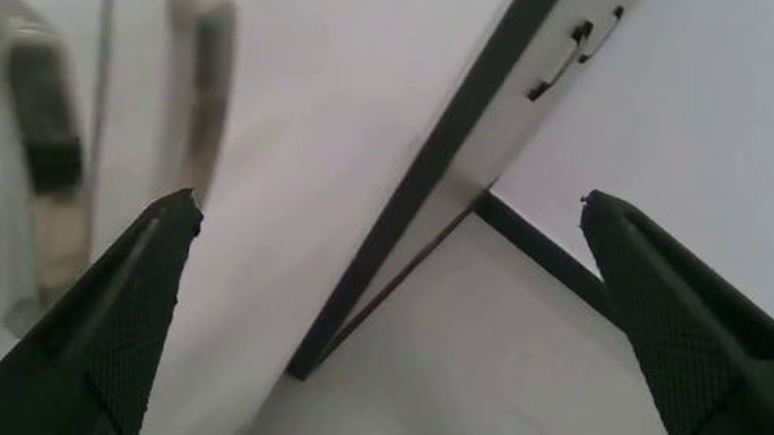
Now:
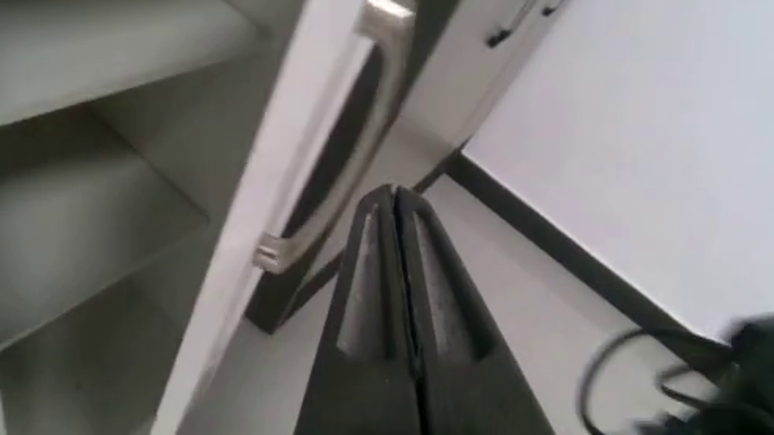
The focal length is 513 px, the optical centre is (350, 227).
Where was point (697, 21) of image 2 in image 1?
[736, 62]
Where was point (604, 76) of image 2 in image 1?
[639, 116]
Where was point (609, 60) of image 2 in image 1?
[644, 101]
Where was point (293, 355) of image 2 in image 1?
[326, 401]
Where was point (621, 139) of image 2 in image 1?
[658, 179]
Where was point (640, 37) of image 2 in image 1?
[676, 77]
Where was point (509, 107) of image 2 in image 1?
[542, 147]
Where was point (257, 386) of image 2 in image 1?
[289, 434]
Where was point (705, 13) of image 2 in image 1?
[744, 54]
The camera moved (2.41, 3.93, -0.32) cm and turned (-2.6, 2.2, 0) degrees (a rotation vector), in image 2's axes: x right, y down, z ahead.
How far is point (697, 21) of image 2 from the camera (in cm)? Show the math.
Match in image 1: (736, 62)
Lens distortion: too large to triangulate
Depth ≈ 93.8 cm
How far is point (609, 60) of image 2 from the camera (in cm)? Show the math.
Match in image 1: (644, 101)
Lens distortion: small
With the camera's turn undone = (644, 101) rotated by (2.6, -2.2, 0) degrees = (622, 79)
Parallax in y = 79 - 60 = 19 px
Pixels from centre = 79 - 227 = -148 px
Depth = (focal length * move down - pixels from centre * move ahead) / parallax = (513 * 3.93 - (-148) * (-0.32)) / 19 = (2016.09 - 47.36) / 19 = 1968.73 / 19 = 103.6 cm
